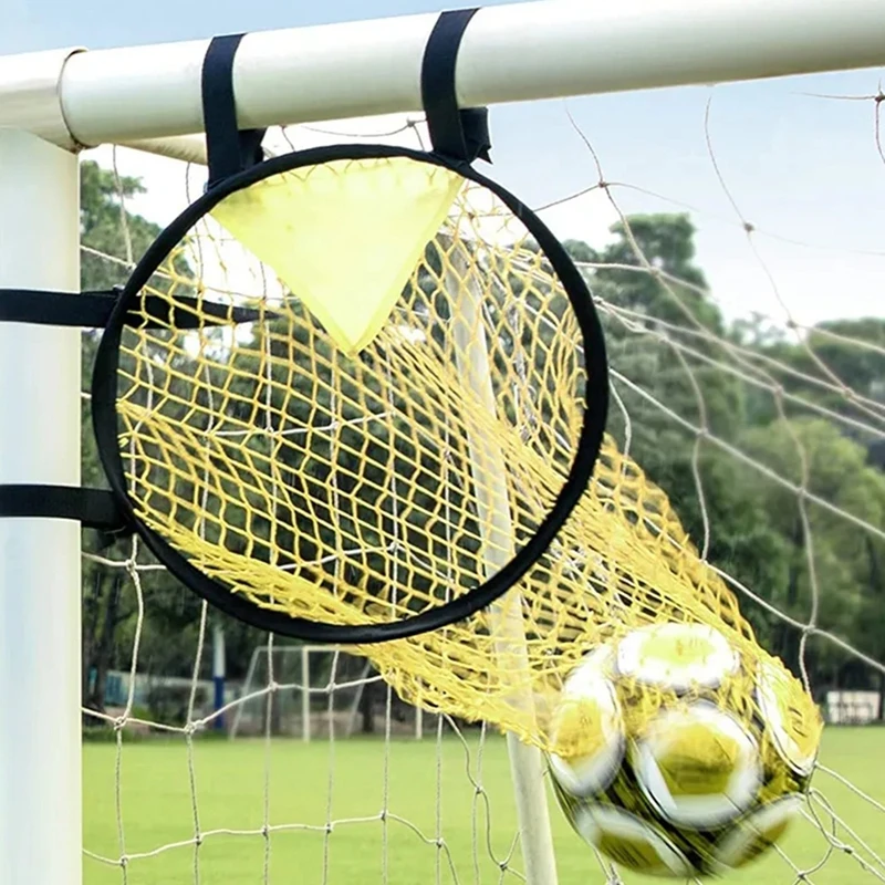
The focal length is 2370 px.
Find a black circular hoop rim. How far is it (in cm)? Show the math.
Position in the image: (446, 608)
Opposite edges: (92, 396), (601, 423)
Span in pixels = √((601 − 92)² + (423 − 396)²) = 510 px
Real span ≈ 40.5 cm
Depth = focal length × real span / span in pixels = 2370 × 40.5 / 510 = 188.2 cm
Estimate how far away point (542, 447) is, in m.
2.212
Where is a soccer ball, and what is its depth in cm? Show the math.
Position in the image: (682, 749)
Opposite edges: (551, 745), (816, 751)
Span in pixels = √((816 − 551)² + (751 − 745)²) = 265 px
Real span ≈ 23.6 cm
Depth = focal length × real span / span in pixels = 2370 × 23.6 / 265 = 211.1 cm
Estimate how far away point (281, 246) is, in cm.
193.4
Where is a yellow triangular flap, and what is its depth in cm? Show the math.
Position in the image: (344, 235)
Opposite edges: (245, 246), (444, 219)
Span in pixels = √((444 − 245)² + (246 − 219)²) = 201 px
Real span ≈ 16.3 cm
Depth = focal length × real span / span in pixels = 2370 × 16.3 / 201 = 192.2 cm
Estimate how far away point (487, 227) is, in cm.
210.3
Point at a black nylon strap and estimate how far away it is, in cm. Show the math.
Position in the image: (444, 96)
Opposite edges: (440, 13), (461, 160)
Span in pixels = √((461 − 440)² + (160 − 13)²) = 148 px
Real span ≈ 11.8 cm
Depth = focal length × real span / span in pixels = 2370 × 11.8 / 148 = 189.0 cm
